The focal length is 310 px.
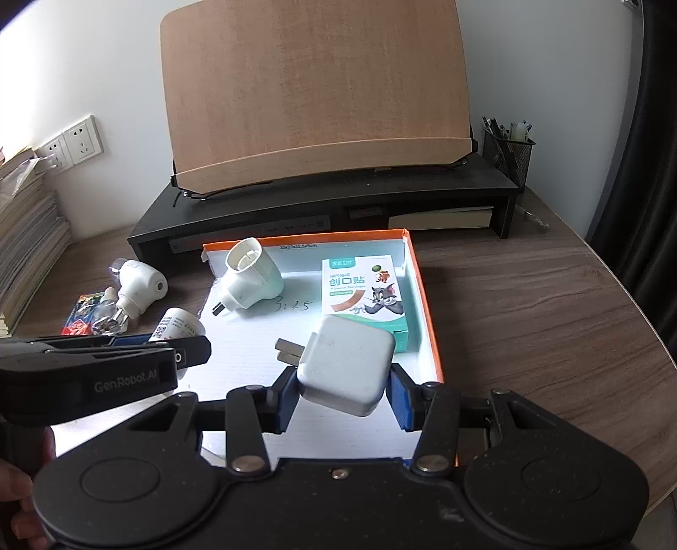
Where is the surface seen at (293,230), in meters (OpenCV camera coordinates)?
(-0.061, -0.087, 0.407)

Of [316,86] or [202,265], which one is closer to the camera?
[316,86]

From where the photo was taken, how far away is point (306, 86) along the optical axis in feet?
1.022

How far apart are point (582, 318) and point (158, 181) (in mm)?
674

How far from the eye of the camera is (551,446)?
0.174ft

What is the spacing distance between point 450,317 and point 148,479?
283mm

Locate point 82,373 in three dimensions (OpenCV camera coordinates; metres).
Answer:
(-0.082, 0.025, 0.073)

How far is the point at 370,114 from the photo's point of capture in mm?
332

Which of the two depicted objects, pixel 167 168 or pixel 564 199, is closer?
pixel 167 168

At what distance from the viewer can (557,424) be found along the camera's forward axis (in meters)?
0.064

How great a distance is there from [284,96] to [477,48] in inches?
13.45

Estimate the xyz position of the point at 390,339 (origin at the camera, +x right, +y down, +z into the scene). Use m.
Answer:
(0.022, 0.019, 0.136)

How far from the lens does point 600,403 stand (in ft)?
0.645

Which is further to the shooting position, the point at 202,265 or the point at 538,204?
the point at 538,204

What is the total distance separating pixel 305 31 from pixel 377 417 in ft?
1.361

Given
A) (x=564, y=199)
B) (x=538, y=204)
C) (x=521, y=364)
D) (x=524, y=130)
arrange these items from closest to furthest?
(x=521, y=364)
(x=524, y=130)
(x=538, y=204)
(x=564, y=199)

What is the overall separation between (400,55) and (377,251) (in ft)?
0.816

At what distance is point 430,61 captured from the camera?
0.972 ft

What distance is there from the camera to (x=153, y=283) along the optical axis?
31.7 centimetres

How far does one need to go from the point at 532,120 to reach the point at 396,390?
0.604 m

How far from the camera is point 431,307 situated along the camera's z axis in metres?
0.301

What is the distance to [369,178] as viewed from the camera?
1.148ft

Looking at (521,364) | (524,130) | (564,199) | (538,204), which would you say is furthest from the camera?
(564,199)
